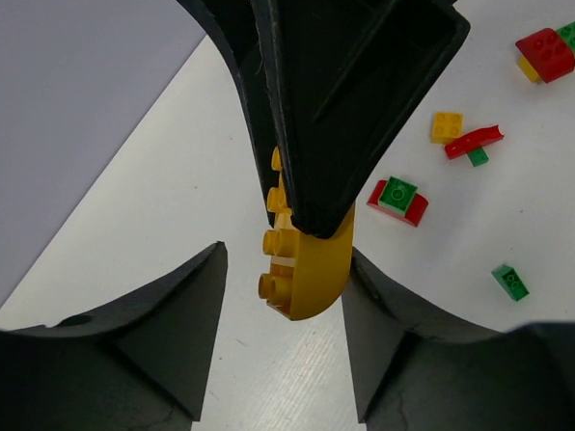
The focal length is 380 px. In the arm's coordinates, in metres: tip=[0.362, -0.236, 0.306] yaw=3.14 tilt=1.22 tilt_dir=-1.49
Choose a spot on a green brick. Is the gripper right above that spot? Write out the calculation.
Green brick: pixel (506, 277)
Where the gripper would land: (353, 307)
Gap right in the picture ≈ 0.157 m
Gap up in the picture ≈ 0.028 m
Picture right, in the arm's axes = (cos(yaw), sin(yaw)) = (cos(3.14), sin(3.14)) = (-1.000, 0.002)
Picture up, in the arm's axes = (-sin(yaw), cos(yaw)) = (-0.002, -1.000)
Move = gap right · picture right + gap up · picture up = 0.157 · (-1.000, 0.002) + 0.028 · (-0.002, -1.000) = (-0.157, -0.028) m
Target = tip + move = (0.362, -0.236) + (-0.157, -0.028) = (0.205, -0.264) m
Distance to move = √((-0.157)² + (-0.028)²) = 0.159 m
Lined up (within 0.02 m)? 0.159 ≥ 0.02, so no
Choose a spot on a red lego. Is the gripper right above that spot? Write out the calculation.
Red lego: pixel (547, 53)
Where the gripper would land: (353, 307)
Gap right in the picture ≈ 0.229 m
Gap up in the picture ≈ 0.268 m
Picture right, in the arm's axes = (cos(yaw), sin(yaw)) = (cos(3.14), sin(3.14)) = (-1.000, 0.002)
Picture up, in the arm's axes = (-sin(yaw), cos(yaw)) = (-0.002, -1.000)
Move = gap right · picture right + gap up · picture up = 0.229 · (-1.000, 0.002) + 0.268 · (-0.002, -1.000) = (-0.230, -0.268) m
Target = tip + move = (0.362, -0.236) + (-0.230, -0.268) = (0.132, -0.504) m
Distance to move = √((-0.230)² + (-0.268)²) = 0.353 m
Lined up (within 0.02 m)? 0.353 ≥ 0.02, so no
